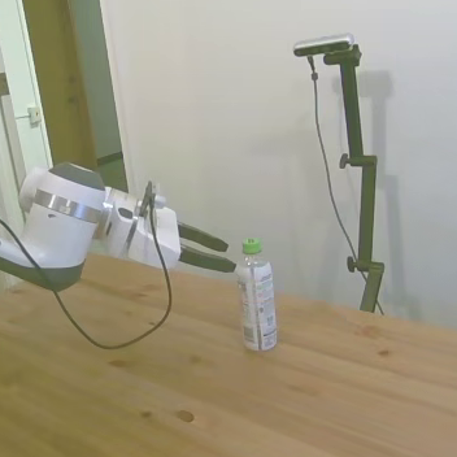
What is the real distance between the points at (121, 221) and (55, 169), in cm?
12.2
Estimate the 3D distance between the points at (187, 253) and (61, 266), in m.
0.201
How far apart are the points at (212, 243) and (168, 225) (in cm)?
9.7
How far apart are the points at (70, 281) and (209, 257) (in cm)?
22.3
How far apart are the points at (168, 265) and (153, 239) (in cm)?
4.4
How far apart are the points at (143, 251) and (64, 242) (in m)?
0.120
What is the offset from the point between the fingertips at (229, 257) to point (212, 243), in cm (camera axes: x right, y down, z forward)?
-2.5, -2.1, 3.1
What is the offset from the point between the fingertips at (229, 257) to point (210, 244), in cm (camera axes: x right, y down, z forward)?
-2.7, -1.9, 3.2
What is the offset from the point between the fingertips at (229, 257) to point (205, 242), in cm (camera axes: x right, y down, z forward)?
-3.6, -2.3, 3.1
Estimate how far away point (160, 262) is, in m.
0.752
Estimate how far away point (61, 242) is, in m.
0.697
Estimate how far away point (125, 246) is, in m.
0.760
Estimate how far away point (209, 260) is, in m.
0.805
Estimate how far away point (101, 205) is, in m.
0.730
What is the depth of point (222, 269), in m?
0.815
